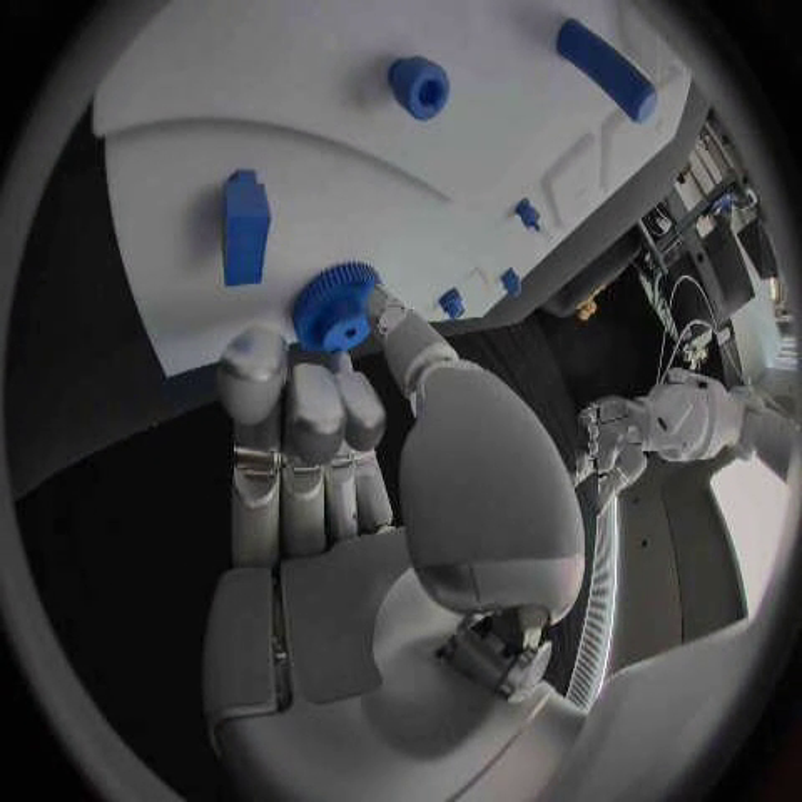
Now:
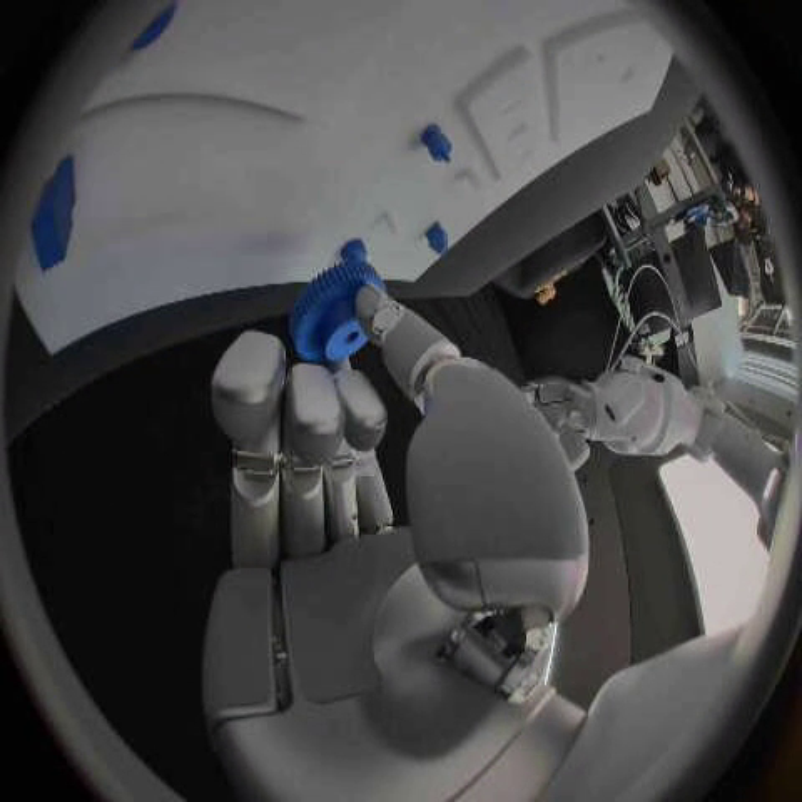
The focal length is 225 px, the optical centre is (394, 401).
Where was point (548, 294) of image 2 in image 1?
[590, 310]
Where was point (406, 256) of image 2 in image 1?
[483, 298]
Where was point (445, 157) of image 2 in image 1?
[535, 225]
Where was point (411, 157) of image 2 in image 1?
[507, 225]
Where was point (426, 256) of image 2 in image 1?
[497, 295]
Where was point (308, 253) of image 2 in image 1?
[417, 301]
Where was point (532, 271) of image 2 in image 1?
[574, 290]
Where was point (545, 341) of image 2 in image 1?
[591, 359]
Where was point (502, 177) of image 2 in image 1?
[563, 224]
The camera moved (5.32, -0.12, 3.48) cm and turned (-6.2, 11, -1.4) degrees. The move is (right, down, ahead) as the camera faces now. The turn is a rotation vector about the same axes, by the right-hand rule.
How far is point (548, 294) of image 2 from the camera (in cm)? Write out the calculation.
In image 1: (590, 310)
Lens distortion: too large to triangulate
Estimated depth ≈ 148.9 cm
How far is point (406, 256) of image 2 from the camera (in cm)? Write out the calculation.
In image 1: (483, 298)
Lens distortion: too large to triangulate
Estimated depth ≈ 24.3 cm
